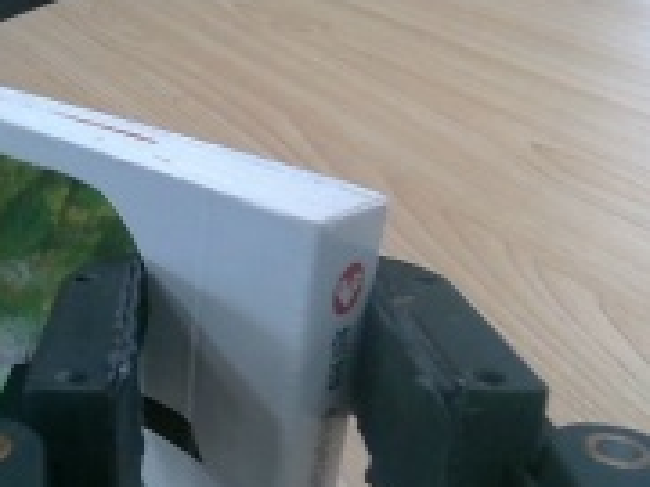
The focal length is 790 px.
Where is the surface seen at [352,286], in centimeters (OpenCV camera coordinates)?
(0.3, 0.5, 9.0)

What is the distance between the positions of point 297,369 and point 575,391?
0.520ft

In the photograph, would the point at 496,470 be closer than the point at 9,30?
Yes

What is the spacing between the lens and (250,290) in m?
0.089

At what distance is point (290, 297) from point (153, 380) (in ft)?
0.083

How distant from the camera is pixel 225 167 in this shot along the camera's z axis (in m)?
0.095

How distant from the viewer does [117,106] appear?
377mm

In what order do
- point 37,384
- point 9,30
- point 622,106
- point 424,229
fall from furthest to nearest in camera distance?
1. point 9,30
2. point 622,106
3. point 424,229
4. point 37,384

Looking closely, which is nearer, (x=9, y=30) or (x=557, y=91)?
(x=557, y=91)

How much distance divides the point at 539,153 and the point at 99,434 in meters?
0.277

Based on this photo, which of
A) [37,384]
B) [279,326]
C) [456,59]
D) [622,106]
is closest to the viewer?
[37,384]

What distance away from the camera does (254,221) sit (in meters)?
0.087

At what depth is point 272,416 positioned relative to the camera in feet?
0.298

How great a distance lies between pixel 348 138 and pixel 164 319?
0.825ft

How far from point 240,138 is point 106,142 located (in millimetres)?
248

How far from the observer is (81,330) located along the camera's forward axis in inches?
3.06

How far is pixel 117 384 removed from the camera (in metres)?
0.070

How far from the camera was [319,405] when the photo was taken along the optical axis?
92mm

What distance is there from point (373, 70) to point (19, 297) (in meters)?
0.295

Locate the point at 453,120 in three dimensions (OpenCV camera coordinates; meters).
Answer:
(0.051, -0.051, 0.345)

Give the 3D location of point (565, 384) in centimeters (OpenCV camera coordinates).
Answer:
(6.5, 3.9, 23.0)

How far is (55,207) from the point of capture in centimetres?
10.4

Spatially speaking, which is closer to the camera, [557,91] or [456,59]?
[557,91]
